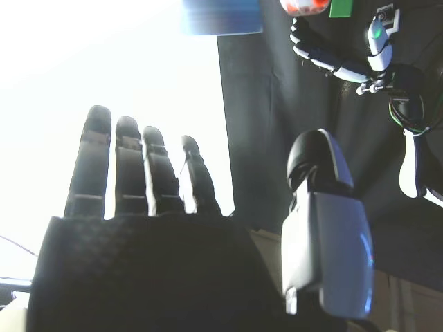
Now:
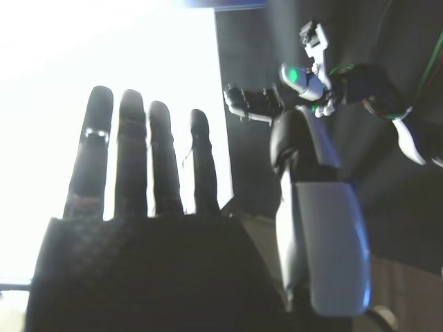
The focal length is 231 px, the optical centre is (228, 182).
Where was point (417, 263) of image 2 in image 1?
[419, 277]
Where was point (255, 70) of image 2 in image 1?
[255, 89]
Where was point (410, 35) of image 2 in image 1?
[400, 56]
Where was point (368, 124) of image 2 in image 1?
[365, 139]
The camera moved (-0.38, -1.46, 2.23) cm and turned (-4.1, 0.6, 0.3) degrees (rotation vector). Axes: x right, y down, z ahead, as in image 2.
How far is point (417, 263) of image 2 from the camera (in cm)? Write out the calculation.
Same point in image 1: (419, 277)
Lens distortion: too large to triangulate
Depth ≈ 91.1 cm
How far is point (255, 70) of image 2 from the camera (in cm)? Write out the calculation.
Same point in image 1: (255, 89)
Lens distortion: small
Without the rotation = (255, 89) rotated by (4.1, -0.6, -0.3) degrees = (253, 69)
Shift in x = 253 - 255 = -2 px, too small to triangulate
Depth ≈ 75.4 cm
